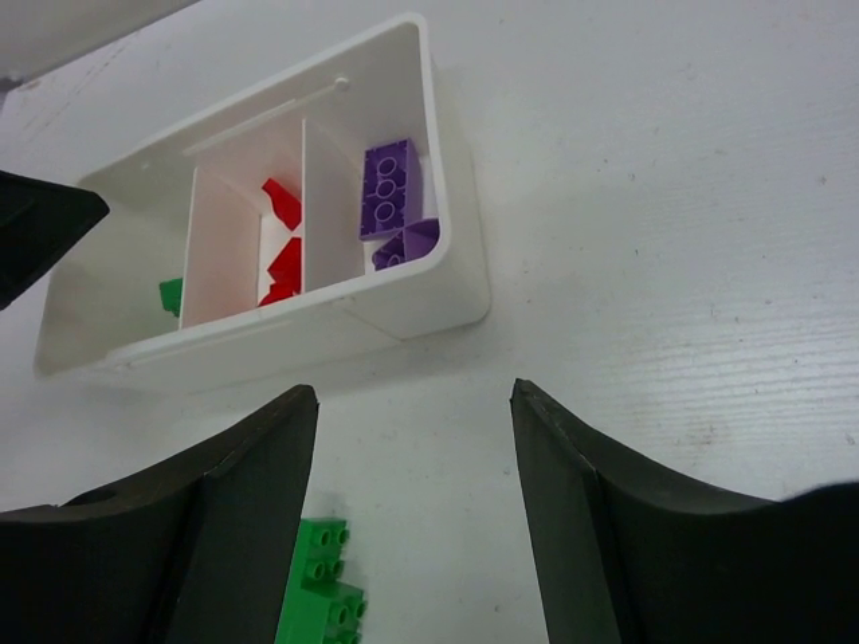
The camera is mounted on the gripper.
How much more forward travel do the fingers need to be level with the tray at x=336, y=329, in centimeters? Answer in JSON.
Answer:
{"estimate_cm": 9.1}
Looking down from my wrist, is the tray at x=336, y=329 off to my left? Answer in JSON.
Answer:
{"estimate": true}
